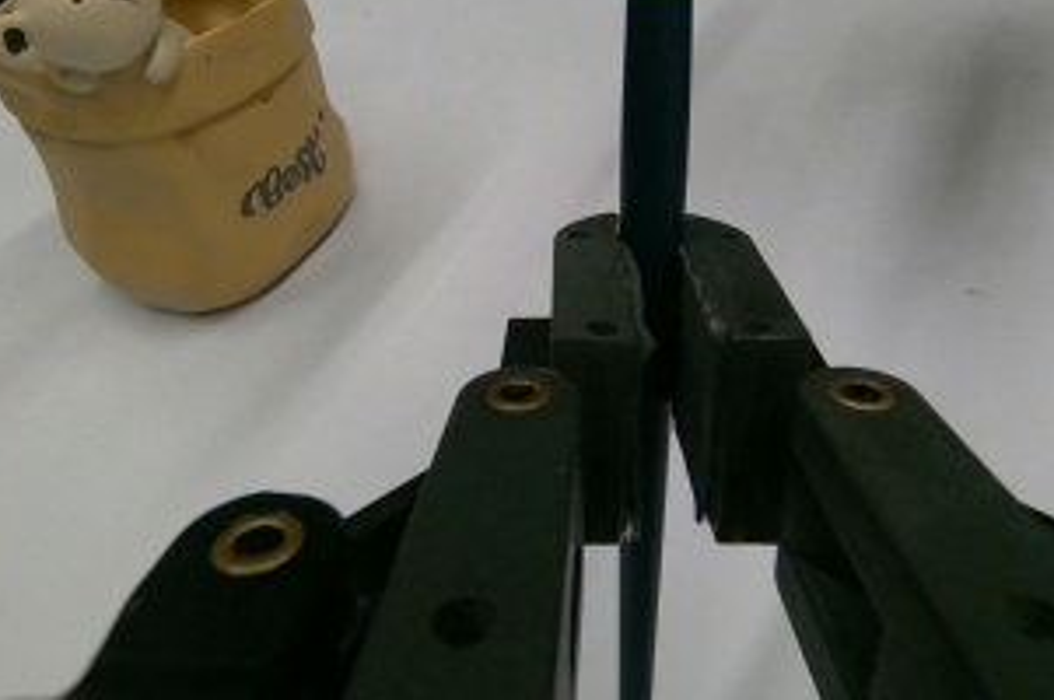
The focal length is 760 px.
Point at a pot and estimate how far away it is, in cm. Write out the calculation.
Position in the image: (183, 155)
Edges: (42, 156), (310, 25)
Size in the image = sqrt((310 - 42)**2 + (156 - 25)**2) = 298 px
Actual size ~ 7.4 cm
Depth = focal length * actual size / size in the image = 760 * 7.4 / 298 = 18.9 cm
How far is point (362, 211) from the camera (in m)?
0.252
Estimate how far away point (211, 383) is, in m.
0.204
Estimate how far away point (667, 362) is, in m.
0.094
